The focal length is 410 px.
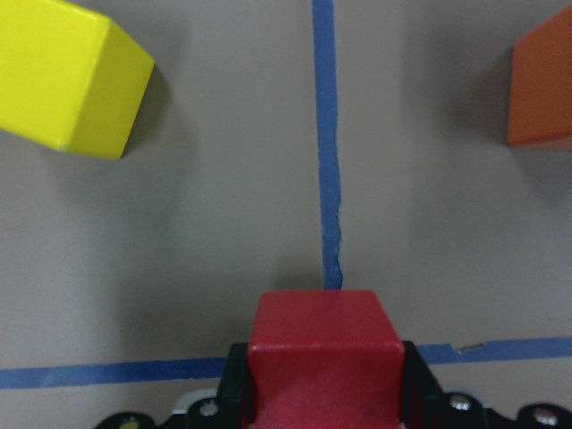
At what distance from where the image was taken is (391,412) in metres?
0.134

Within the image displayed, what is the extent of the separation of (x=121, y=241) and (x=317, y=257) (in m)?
0.093

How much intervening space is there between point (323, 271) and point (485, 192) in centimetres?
8.4

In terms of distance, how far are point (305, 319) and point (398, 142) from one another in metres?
0.095

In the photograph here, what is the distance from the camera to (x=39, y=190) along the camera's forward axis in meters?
0.194

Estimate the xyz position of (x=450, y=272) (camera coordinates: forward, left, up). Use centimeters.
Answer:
(19.5, -7.7, -2.6)

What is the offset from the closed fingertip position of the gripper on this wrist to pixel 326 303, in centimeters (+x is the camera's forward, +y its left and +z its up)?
(0.2, -0.3, 2.3)

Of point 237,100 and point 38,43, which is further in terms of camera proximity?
point 237,100

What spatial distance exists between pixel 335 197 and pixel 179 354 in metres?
0.105

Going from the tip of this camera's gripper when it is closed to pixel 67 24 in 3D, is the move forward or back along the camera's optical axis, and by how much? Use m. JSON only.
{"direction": "back", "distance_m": 0.019}

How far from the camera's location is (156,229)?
19.4 cm

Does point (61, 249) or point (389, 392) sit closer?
point (389, 392)

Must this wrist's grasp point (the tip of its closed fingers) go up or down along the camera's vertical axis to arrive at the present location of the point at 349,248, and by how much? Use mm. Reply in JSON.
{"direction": "up", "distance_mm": 42}

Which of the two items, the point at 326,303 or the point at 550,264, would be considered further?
the point at 550,264

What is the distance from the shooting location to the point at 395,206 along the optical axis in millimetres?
194

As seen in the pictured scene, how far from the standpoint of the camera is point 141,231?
0.638 ft

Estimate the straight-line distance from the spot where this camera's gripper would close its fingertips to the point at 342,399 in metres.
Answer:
0.029

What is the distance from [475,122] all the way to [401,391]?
12.4 centimetres

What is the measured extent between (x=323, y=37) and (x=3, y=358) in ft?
0.704

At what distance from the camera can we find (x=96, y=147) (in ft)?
0.532

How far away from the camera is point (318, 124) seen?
0.192 m

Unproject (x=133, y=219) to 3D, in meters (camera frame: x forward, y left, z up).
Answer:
(0.194, 0.072, -0.001)

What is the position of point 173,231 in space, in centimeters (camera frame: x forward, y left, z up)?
(19.5, 5.4, -0.7)

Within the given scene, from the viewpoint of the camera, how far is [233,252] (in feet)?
0.640

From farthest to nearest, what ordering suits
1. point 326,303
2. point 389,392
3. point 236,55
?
point 236,55
point 326,303
point 389,392

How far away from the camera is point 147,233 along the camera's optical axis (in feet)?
0.638

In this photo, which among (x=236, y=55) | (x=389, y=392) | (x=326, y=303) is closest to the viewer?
(x=389, y=392)
